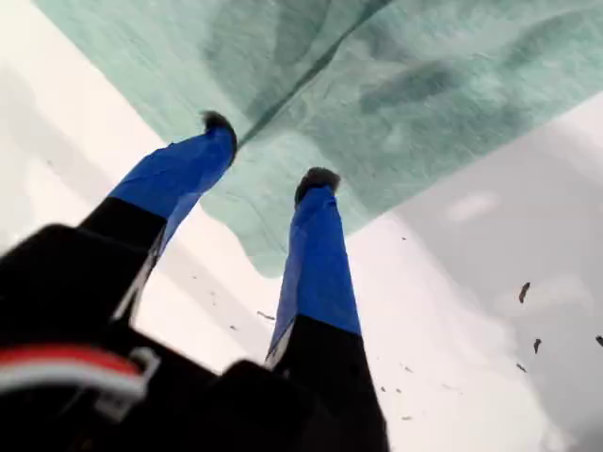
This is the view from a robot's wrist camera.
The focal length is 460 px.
<question>Which object, the point at x=442, y=281 or the point at x=517, y=219, has more distance to the camera?</question>
<answer>the point at x=442, y=281</answer>
<question>What's the difference between how far the point at x=384, y=283 is and how far the point at x=592, y=236 is from the camera? Measure in centimeters.</question>
<answer>5.5 cm</answer>
<question>Quick one: depth of the point at x=396, y=255? Measure in centimeters.</question>
<answer>21.9 cm</answer>
<question>Checking: how far is the point at x=384, y=283 from the point at x=591, y=207? Measure in centimeters.</question>
<answer>9.5 cm</answer>
<question>how far is it the point at x=442, y=281 to the point at x=396, y=255
Measure in centimeters.</question>
<answer>2.4 cm</answer>
<question>what is distance of the point at x=591, y=207 to the camera
Measure in centimeters.</question>
<answer>17.0 cm</answer>
<question>What is the distance between the point at x=517, y=219 and the point at x=592, y=236, measured point to point? Measure in centimeters.</question>
<answer>2.6 cm</answer>
